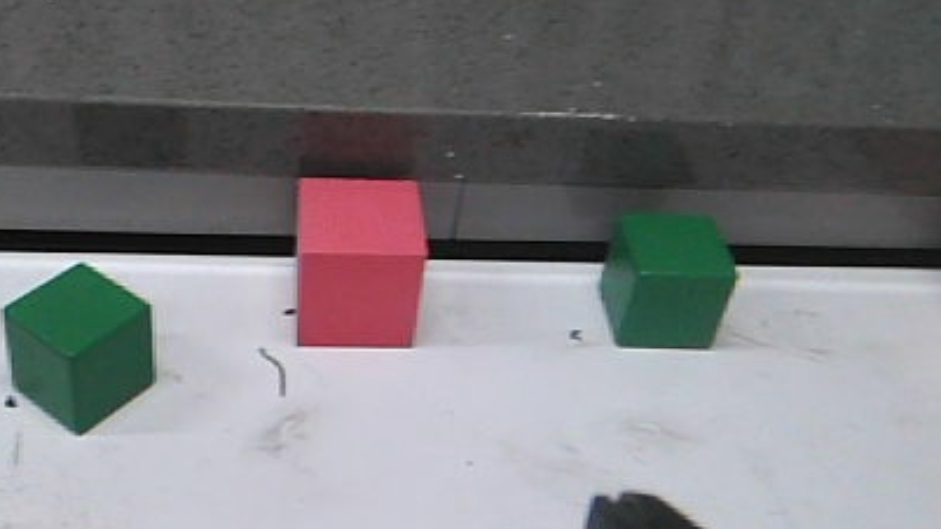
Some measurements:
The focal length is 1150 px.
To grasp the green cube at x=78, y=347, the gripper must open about 7.3 centimeters.
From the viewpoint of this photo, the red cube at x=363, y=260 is 52.8 centimeters away.
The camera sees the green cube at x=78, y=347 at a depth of 48.5 centimeters.
